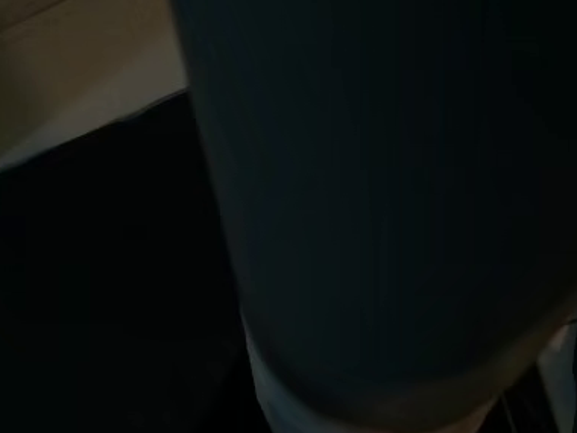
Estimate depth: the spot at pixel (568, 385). 56.6 centimeters
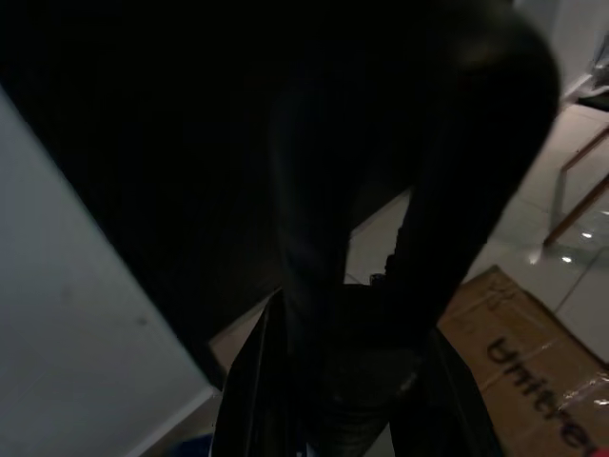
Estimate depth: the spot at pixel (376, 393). 6.7 centimeters
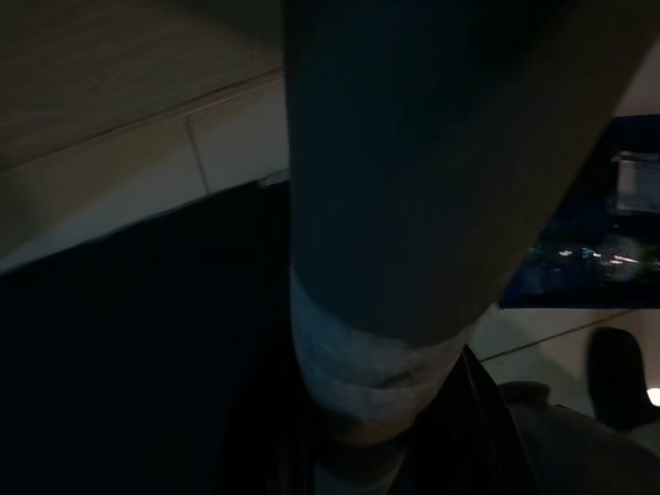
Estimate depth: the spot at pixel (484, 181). 5.0 centimeters
